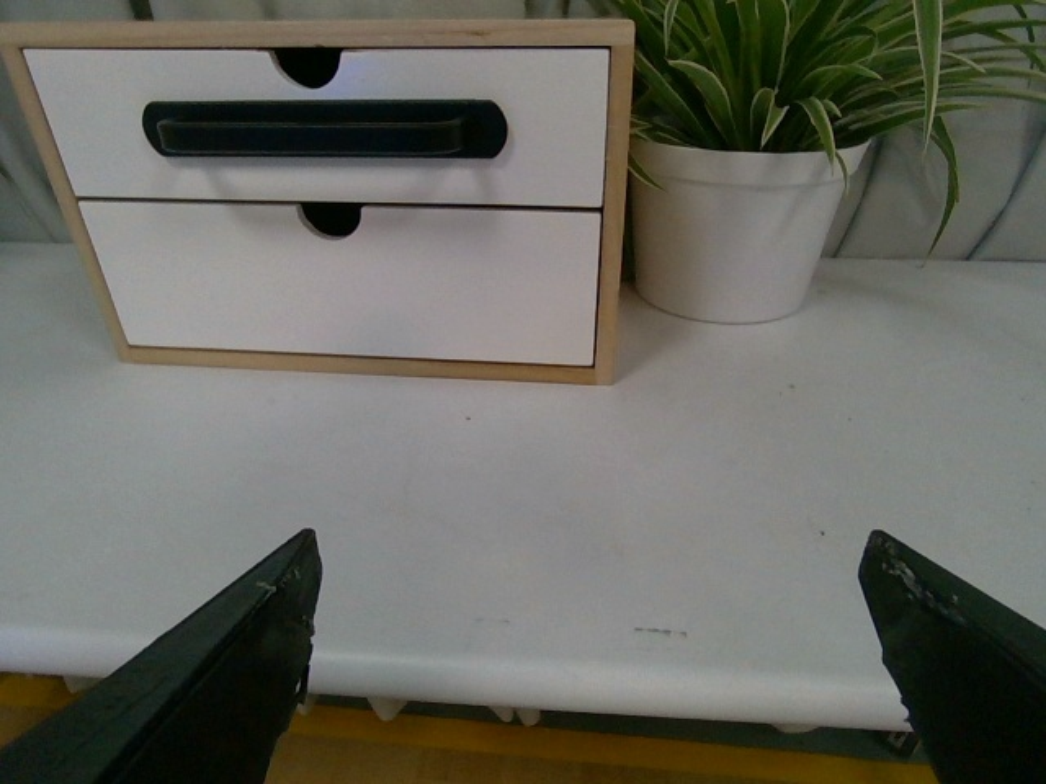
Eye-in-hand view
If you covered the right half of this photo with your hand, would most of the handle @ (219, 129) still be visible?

yes

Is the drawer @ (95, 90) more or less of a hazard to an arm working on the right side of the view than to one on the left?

less

